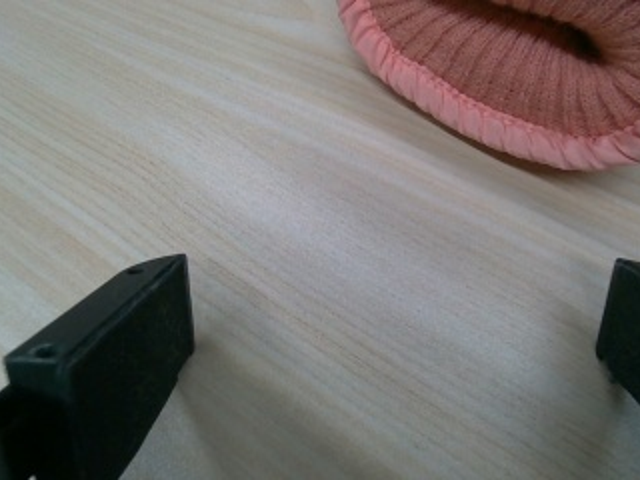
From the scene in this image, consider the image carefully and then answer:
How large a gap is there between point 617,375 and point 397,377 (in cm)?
4.4

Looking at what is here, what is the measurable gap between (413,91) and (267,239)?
0.059 m

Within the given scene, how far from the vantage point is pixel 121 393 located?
0.210ft

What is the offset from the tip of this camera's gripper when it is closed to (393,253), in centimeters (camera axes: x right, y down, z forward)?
(0.2, -0.5, -0.2)

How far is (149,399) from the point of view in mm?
72

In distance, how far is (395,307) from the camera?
103mm

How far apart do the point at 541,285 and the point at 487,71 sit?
0.056m

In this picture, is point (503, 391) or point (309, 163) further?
point (309, 163)

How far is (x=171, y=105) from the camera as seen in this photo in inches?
5.36

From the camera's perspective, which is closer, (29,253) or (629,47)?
(629,47)

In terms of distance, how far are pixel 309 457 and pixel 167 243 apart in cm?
6.3

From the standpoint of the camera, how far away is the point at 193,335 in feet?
0.320

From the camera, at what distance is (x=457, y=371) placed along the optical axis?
0.095 meters

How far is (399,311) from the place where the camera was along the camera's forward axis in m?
0.102

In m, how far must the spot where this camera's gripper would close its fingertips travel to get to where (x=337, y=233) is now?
0.016

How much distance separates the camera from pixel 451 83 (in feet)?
0.381

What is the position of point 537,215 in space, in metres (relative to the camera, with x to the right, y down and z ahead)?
(0.058, -0.007, 0.111)

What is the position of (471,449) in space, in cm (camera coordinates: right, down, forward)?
(3.2, 4.4, 8.8)

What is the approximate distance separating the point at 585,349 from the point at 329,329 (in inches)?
2.32

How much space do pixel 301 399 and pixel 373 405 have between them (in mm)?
16

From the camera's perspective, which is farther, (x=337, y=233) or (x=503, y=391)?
(x=337, y=233)

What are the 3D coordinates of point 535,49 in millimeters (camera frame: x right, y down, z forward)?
(52, -46, 101)

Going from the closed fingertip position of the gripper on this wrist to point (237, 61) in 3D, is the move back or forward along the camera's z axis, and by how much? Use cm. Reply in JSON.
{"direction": "forward", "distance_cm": 3.2}

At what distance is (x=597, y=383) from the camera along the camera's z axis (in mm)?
91

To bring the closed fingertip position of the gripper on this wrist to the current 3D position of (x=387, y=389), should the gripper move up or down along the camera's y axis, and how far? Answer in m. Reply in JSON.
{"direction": "down", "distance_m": 0.024}
